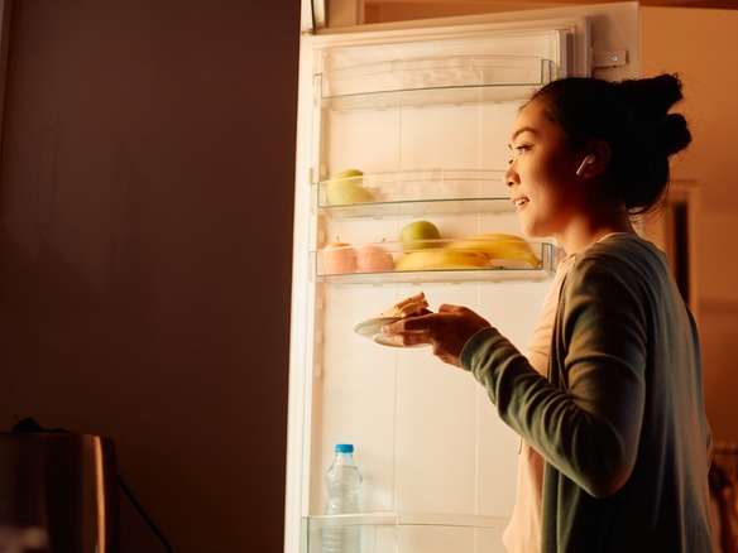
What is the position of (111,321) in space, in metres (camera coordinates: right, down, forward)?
(-0.33, 0.06, 1.31)

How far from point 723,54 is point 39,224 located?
9.56 ft

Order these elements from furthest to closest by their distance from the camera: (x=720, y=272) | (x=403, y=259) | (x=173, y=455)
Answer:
(x=720, y=272) > (x=403, y=259) > (x=173, y=455)

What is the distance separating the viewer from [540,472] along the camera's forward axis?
4.38 ft

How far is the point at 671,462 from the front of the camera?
3.81 ft

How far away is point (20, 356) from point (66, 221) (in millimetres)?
185

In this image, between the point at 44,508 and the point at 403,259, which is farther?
the point at 403,259

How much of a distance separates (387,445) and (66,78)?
2.85 feet

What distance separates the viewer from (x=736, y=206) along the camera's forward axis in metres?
3.62

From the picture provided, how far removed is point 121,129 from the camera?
4.44 ft

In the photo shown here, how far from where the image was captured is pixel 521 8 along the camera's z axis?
2.77m

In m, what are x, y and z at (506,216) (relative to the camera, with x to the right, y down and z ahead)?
(0.24, -0.11, 1.84)

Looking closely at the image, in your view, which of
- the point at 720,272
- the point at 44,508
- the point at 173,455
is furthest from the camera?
the point at 720,272

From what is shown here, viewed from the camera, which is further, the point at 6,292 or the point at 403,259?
the point at 403,259

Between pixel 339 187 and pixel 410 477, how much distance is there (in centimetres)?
53

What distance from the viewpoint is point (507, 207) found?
1812 mm

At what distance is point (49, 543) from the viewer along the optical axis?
3.59ft

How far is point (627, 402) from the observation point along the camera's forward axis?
1090 millimetres

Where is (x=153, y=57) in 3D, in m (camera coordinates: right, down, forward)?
(-0.29, -0.30, 1.37)

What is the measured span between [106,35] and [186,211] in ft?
0.89

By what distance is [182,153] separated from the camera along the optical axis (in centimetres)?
135

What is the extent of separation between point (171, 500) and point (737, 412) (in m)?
2.76
